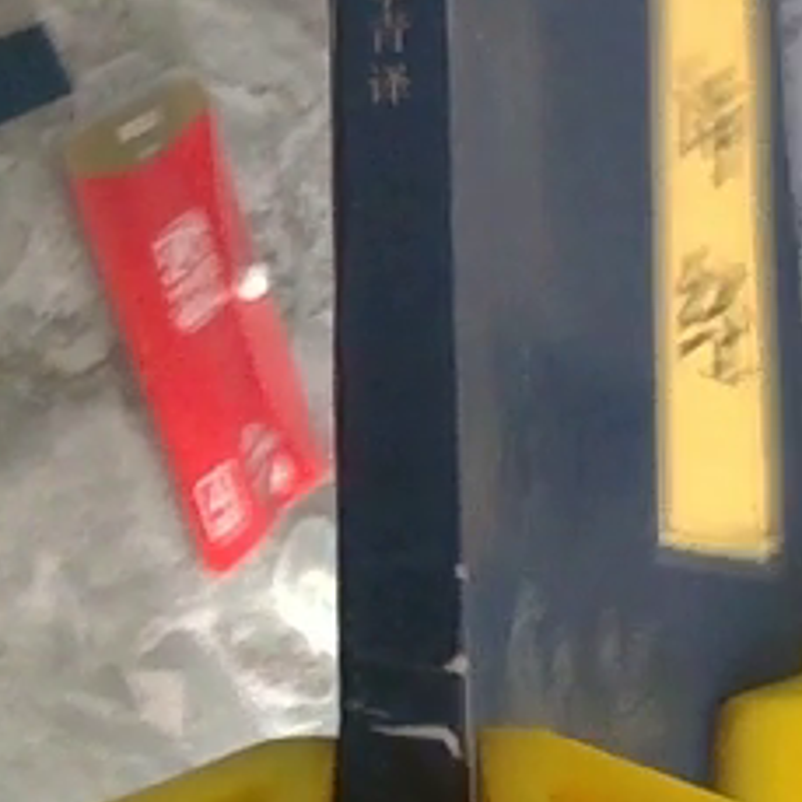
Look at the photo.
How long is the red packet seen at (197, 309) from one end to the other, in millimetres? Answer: 162
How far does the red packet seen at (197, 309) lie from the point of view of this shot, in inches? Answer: 18.9
